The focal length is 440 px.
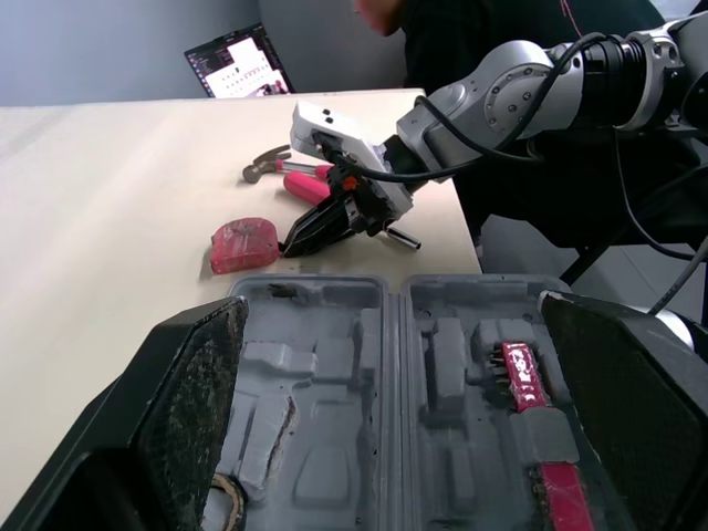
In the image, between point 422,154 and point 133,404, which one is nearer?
point 133,404

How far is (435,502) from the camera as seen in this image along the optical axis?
0.213 m

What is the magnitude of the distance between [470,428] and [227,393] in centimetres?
18.8

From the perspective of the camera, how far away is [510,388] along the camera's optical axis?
0.248m

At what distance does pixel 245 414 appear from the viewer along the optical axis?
0.252m

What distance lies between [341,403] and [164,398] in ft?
0.671

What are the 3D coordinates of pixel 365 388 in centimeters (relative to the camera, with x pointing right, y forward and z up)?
(0.2, 25.9, -7.2)

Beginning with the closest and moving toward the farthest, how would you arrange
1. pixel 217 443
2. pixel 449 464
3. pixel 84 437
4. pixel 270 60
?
pixel 84 437 → pixel 217 443 → pixel 449 464 → pixel 270 60

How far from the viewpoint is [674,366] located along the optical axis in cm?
6.3

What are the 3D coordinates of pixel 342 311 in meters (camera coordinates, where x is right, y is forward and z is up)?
(-0.014, 0.313, -0.032)

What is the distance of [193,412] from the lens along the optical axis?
69mm

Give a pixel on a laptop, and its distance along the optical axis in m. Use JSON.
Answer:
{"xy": [238, 62], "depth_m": 0.994}

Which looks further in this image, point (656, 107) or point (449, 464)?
point (656, 107)

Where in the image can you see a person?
(497,33)

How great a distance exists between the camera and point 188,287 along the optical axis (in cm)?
35.2

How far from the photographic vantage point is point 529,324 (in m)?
0.282

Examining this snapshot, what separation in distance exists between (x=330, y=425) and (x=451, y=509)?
0.077 m

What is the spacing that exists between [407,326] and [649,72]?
218mm

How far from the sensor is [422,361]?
0.265 metres
